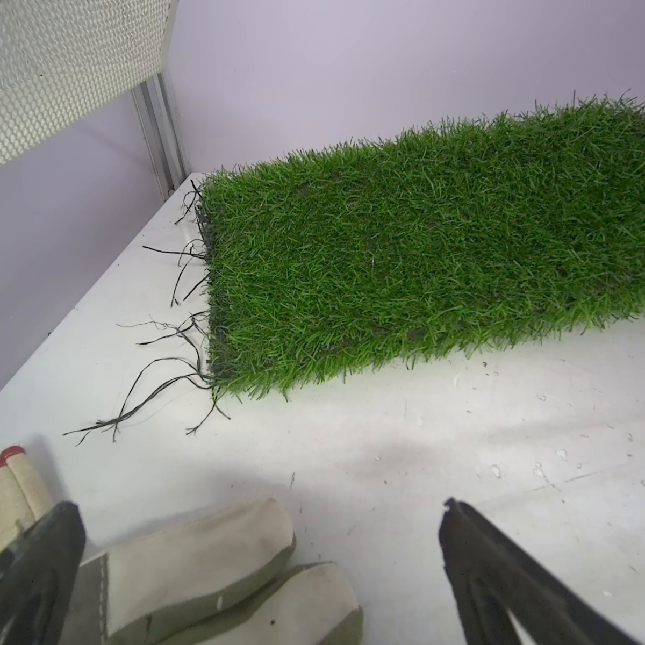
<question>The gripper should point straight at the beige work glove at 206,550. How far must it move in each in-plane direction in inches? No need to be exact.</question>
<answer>Left: 1 in / down: 2 in</answer>
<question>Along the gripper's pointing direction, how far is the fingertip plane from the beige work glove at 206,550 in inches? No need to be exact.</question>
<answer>1 in</answer>
